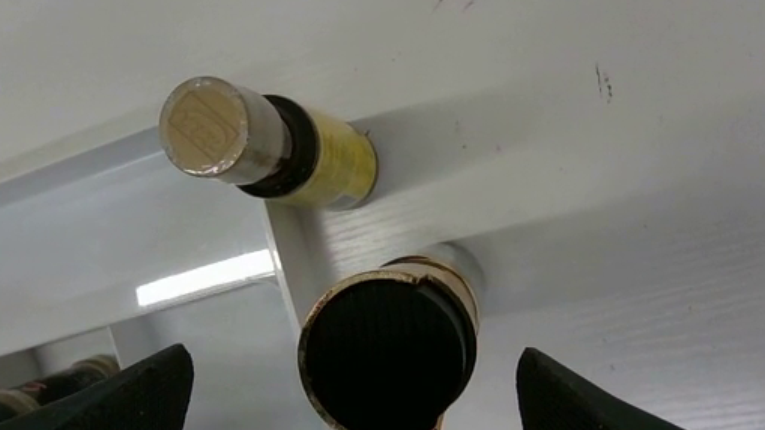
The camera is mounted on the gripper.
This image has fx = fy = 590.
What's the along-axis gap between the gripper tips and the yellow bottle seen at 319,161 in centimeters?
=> around 8.7 cm
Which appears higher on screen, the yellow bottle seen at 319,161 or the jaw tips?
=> the yellow bottle seen at 319,161
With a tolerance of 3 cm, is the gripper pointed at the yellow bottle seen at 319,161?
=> yes
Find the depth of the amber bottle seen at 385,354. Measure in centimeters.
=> around 13.9 cm
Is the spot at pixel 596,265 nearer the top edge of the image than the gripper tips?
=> yes
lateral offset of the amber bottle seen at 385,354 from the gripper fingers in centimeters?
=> right 0.8 cm
